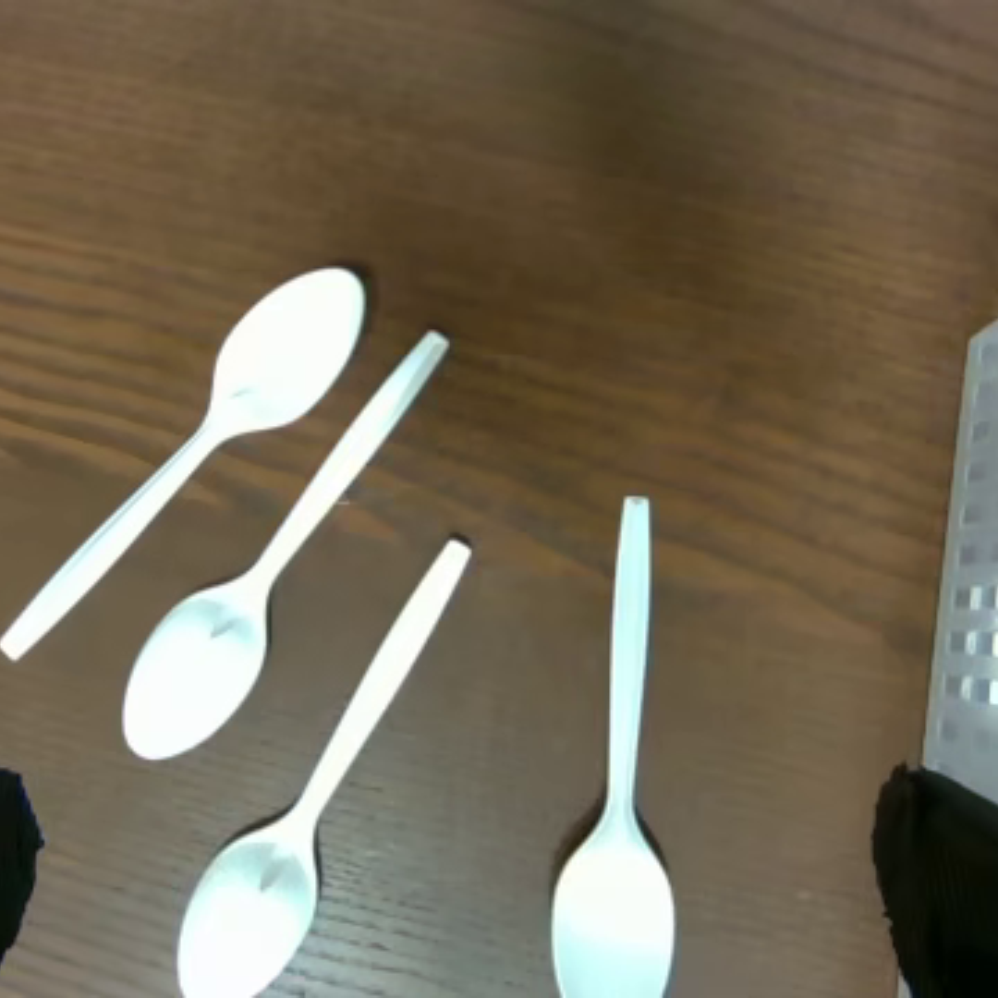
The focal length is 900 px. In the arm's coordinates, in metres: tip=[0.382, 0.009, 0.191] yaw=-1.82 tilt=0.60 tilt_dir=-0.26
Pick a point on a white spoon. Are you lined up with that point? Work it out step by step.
White spoon: pixel (286, 347)
Spot straight below the gripper: (437, 692)
Offset right in the image ≈ -0.051 m
Offset up in the image ≈ 0.111 m
Image right, in the arm's axes = (cos(yaw), sin(yaw)) = (cos(-1.82), sin(-1.82)) = (-0.247, -0.969)
Image up, in the arm's axes = (-sin(yaw), cos(yaw)) = (0.969, -0.247)
Move = offset right × image right + offset up × image up = -0.051 × (-0.247, -0.969) + 0.111 × (0.969, -0.247) = (0.120, 0.022) m
New position = tip + move = (0.382, 0.009) + (0.120, 0.022) = (0.502, 0.031) m
Length of the move = √(0.120² + 0.022²) = 0.122 m
Lined up (within 0.02 m)? 0.122 ≥ 0.02, so no
